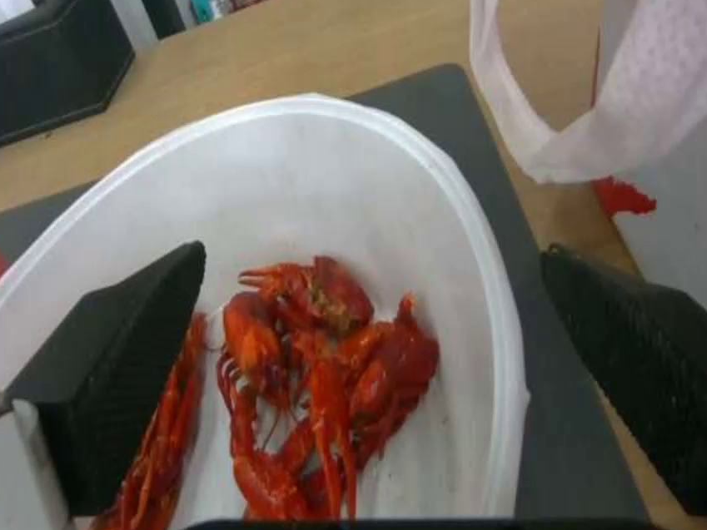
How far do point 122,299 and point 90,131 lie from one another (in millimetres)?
509

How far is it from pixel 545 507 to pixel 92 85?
0.574m

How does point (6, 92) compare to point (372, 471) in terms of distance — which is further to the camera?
point (6, 92)

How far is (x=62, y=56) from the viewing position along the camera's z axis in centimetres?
46.8

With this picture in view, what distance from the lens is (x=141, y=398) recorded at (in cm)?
8.6

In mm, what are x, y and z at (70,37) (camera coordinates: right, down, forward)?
(-340, -205, 464)

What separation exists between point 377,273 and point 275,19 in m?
0.415

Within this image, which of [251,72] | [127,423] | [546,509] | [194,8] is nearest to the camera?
[127,423]

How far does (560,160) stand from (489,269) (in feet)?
0.124

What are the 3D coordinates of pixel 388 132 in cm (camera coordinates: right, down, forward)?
(1.7, -4.8, 19.3)

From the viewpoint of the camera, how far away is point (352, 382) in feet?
0.660

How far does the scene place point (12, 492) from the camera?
0.192 feet

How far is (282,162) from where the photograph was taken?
23.1 centimetres

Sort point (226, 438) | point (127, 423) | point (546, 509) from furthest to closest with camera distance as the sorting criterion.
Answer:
point (226, 438) → point (546, 509) → point (127, 423)

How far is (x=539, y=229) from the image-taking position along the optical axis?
26.0 cm

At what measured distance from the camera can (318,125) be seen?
0.216 metres

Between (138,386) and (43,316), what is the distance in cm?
15.8

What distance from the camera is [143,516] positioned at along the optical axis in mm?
185

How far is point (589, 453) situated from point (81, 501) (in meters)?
0.199

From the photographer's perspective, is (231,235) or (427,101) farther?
(427,101)

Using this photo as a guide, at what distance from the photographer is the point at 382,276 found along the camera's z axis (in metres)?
0.226

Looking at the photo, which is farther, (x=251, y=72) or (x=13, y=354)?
(x=251, y=72)

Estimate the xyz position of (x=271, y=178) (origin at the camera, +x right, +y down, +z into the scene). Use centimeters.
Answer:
(-4.9, -3.8, 23.6)
